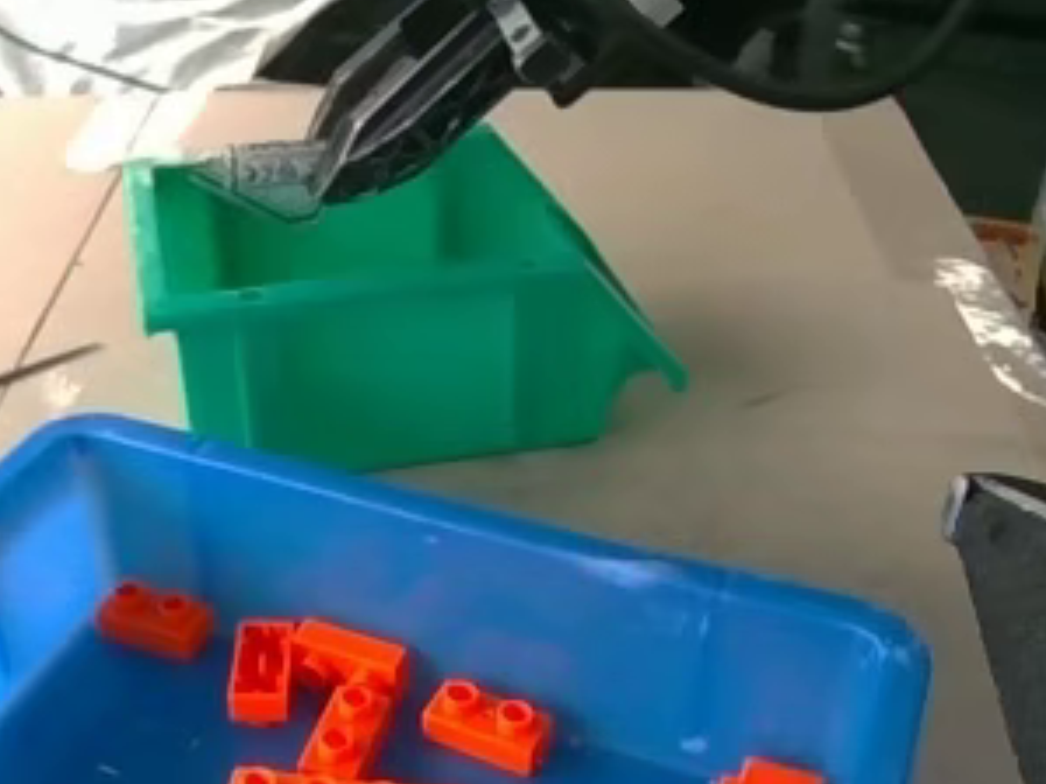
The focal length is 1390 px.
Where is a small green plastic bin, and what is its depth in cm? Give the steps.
Pixel: (498, 337)
Edges: (148, 326), (618, 281)
Size in pixels = √((618 − 148)² + (326 − 281)²) = 472 px
Real size ≈ 12.9 cm
Depth = focal length × real size / size in pixels = 1390 × 12.9 / 472 = 38.0 cm
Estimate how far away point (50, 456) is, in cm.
34.5
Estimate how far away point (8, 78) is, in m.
1.039
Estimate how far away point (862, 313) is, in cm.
49.7
